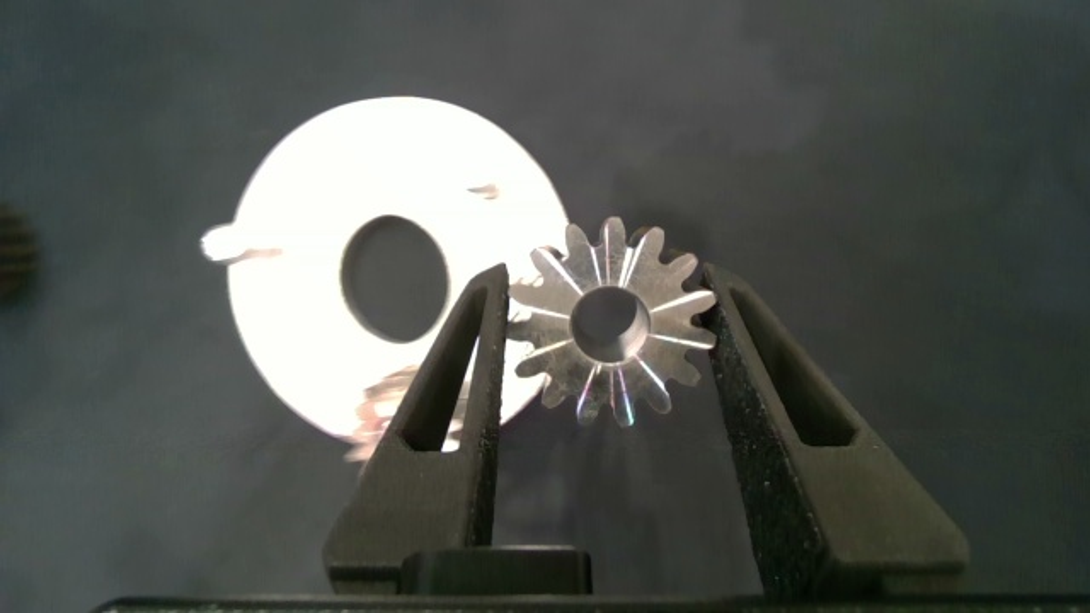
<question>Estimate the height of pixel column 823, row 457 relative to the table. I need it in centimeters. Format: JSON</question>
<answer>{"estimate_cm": 13}</answer>
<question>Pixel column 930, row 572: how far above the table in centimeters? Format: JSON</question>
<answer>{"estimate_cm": 14}</answer>
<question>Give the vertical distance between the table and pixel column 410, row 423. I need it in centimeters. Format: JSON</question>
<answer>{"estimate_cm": 13}</answer>
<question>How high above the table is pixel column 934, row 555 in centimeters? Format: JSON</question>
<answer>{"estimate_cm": 14}</answer>
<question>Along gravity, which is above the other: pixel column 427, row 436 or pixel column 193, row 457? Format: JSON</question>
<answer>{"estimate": "pixel column 427, row 436"}</answer>
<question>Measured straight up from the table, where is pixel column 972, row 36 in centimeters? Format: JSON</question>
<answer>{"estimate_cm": 0}</answer>
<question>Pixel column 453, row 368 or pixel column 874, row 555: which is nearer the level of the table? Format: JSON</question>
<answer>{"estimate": "pixel column 453, row 368"}</answer>
